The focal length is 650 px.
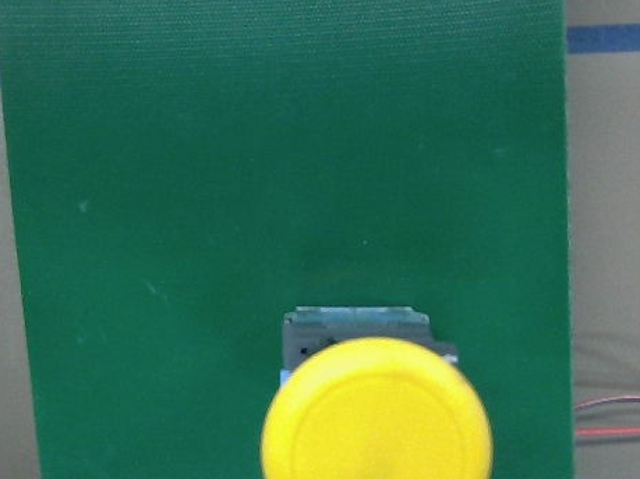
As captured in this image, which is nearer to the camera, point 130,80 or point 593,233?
point 130,80

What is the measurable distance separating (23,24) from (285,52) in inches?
2.66

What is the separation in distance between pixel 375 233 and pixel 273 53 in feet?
0.18

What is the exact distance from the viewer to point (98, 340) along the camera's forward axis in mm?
173

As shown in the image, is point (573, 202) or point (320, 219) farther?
point (573, 202)

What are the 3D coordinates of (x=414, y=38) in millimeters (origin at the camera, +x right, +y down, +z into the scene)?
(25, -52, 171)

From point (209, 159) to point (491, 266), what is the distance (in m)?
0.08

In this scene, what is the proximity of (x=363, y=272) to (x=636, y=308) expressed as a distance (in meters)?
0.14

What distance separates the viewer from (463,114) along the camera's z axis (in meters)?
0.17

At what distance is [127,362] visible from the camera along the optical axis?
174mm

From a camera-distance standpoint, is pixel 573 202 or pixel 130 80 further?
pixel 573 202

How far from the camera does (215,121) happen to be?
0.17 metres

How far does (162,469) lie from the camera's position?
17.6 centimetres

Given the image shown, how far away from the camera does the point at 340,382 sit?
0.429ft

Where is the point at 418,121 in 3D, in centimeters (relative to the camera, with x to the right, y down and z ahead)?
(2.6, -3.1, 17.2)

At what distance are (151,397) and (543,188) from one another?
0.12m

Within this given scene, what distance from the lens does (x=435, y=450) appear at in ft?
0.43

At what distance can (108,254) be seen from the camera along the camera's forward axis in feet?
0.56

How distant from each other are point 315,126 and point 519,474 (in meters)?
0.11

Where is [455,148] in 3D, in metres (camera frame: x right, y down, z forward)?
(0.036, -0.024, 0.172)

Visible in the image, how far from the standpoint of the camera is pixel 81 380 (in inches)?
6.84
